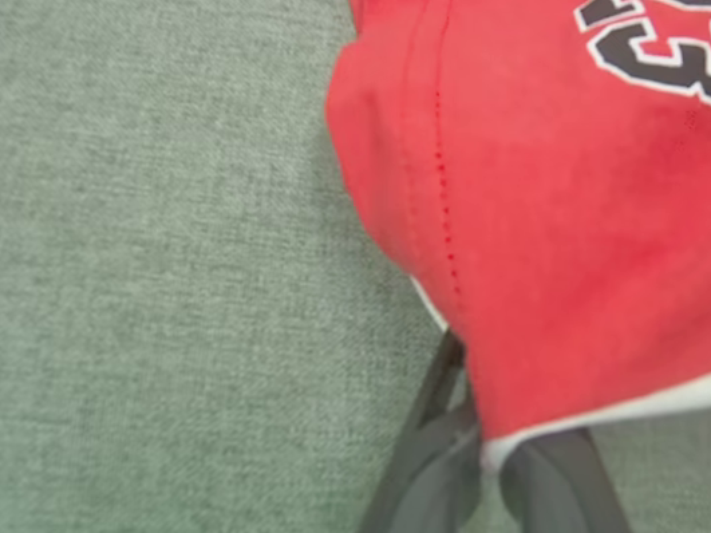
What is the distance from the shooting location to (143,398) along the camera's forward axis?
11.4 cm

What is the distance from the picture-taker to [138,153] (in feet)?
0.43

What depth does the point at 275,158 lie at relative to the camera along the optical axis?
0.13m

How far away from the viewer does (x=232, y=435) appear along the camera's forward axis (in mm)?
112

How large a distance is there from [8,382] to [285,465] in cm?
4.7

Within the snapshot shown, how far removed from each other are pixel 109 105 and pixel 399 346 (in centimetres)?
7.3

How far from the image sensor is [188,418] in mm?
113

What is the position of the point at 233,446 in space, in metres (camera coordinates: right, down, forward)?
(-0.020, 0.031, 0.112)

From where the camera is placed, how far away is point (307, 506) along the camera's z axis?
109 millimetres

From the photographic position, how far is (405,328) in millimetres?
119

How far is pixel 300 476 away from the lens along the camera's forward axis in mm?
111

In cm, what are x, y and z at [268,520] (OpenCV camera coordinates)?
(-1.4, 4.2, 10.8)

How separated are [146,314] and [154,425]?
1.9 cm

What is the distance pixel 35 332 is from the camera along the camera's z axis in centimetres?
11.7

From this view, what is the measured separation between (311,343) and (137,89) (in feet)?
0.20

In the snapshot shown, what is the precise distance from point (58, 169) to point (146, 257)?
2.4cm

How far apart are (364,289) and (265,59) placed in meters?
0.06

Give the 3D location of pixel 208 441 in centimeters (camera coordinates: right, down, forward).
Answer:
(-2.4, 2.9, 11.2)
